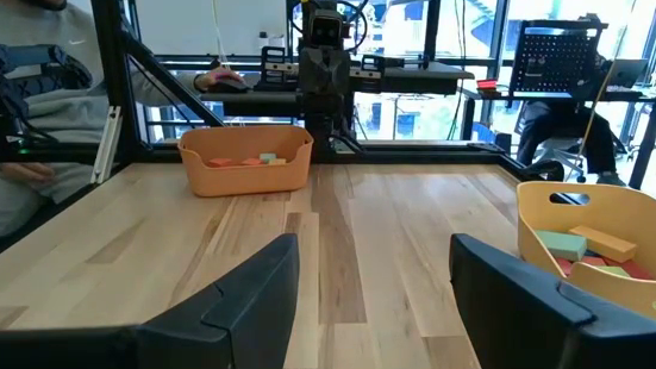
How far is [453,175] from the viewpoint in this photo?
28.07 inches

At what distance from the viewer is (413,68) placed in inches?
43.07

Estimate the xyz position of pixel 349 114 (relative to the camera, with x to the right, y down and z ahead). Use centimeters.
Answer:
(4.6, -14.6, 81.4)

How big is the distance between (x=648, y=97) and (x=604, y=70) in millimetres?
375

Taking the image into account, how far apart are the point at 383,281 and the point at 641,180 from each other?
329.1 centimetres

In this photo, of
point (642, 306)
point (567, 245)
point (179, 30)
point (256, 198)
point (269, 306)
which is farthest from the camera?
point (179, 30)

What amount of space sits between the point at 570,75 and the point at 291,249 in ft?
8.377

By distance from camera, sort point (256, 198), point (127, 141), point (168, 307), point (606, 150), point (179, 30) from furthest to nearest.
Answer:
point (179, 30) → point (606, 150) → point (127, 141) → point (256, 198) → point (168, 307)

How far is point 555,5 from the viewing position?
9.816ft

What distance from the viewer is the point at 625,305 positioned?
0.281m

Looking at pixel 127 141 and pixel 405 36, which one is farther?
pixel 405 36

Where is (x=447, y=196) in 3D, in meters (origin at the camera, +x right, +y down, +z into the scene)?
(0.191, 0.020, 0.615)

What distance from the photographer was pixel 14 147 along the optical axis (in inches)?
29.87

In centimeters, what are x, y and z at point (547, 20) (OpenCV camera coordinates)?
(116.9, -87.4, 200.8)

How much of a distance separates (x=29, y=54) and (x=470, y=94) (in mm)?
2048

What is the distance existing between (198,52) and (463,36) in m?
2.209

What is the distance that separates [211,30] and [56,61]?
9.112 ft

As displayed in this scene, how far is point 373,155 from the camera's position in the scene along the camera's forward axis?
0.770 meters

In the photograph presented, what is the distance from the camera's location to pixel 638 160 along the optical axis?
2.749m

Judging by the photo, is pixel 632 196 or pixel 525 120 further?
pixel 525 120

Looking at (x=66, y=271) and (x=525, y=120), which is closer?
(x=66, y=271)

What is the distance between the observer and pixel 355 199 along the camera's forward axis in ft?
1.973

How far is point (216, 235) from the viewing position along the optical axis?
0.492 metres
